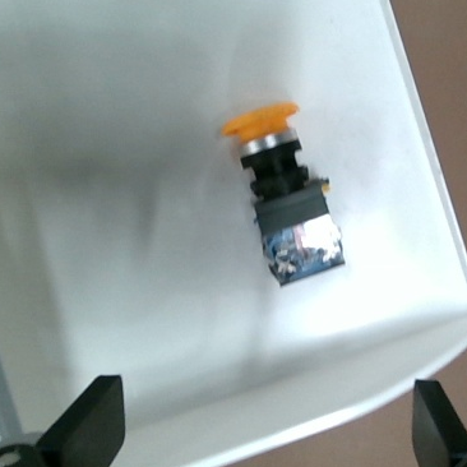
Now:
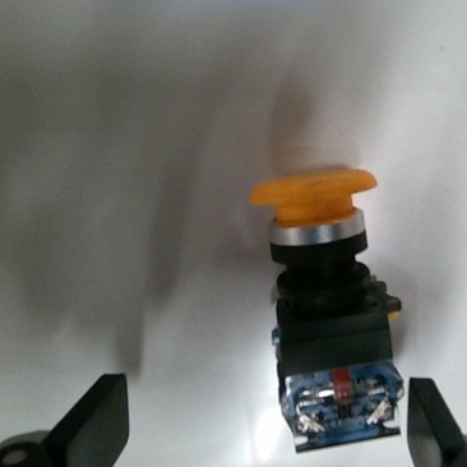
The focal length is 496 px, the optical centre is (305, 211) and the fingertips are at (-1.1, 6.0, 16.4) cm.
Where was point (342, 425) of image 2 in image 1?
[306, 263]
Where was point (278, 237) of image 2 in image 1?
[243, 150]
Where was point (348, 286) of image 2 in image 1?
[292, 172]
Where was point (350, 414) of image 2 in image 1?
[310, 255]
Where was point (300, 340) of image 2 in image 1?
[268, 212]
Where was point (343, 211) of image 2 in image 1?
[281, 127]
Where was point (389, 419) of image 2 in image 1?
[336, 255]
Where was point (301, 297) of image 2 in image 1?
[264, 185]
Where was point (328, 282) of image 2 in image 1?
[279, 173]
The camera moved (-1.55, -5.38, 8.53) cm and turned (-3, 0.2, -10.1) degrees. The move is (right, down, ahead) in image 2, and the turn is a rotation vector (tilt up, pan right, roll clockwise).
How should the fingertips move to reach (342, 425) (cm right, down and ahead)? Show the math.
Same point in image 1: (306, 263)
Lens distortion: small
Corrected for the turn = (306, 263) rotated by (3, -0.2, 10.1) degrees = (297, 236)
Shift in y = 236 - 425 = -189 px
Pixels from centre = 236 - 211 = 25 px
Depth = (focal length × move down - pixels from centre × move ahead) / shift = (496 × (-5.38) - 25 × 8.53) / (-189) = (-2668.48 - 213.25) / (-189) = -2881.73 / (-189) = 15.2 cm
Right of the camera = (x - centre x) × depth / focal length = (342 - 305) × 15.2 / 496 = 1.1 cm
Down from the camera = (y - centre y) × depth / focal length = (425 - 211) × 15.2 / 496 = 6.6 cm
From the fingertips = (right, down, depth) - fingertips = (1.1, 6.6, 15.2) - (-1.1, 6.0, 16.4) = (2.2, 0.6, -1.2) cm
Between the fingers? maybe
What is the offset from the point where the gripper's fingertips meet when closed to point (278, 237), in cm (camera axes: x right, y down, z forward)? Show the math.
Same point in image 1: (243, 150)
Lens distortion: small
Corrected for the turn = (243, 150) rotated by (3, -0.2, 10.1) degrees = (255, 113)
Shift in y = 113 - 237 = -124 px
Pixels from centre = 113 - 211 = -98 px
Depth = (focal length × move down - pixels from centre × move ahead) / shift = (496 × (-5.38) - (-98) × 8.53) / (-124) = (-2668.48 - (-835.94)) / (-124) = -1832.54 / (-124) = 14.8 cm
Right of the camera = (x - centre x) × depth / focal length = (278 - 305) × 14.8 / 496 = -0.8 cm
Down from the camera = (y - centre y) × depth / focal length = (237 - 211) × 14.8 / 496 = 0.8 cm
From the fingertips = (right, down, depth) - fingertips = (-0.8, 0.8, 14.8) - (-1.1, 6.0, 16.4) = (0.3, -5.2, -1.6) cm
Between the fingers? no
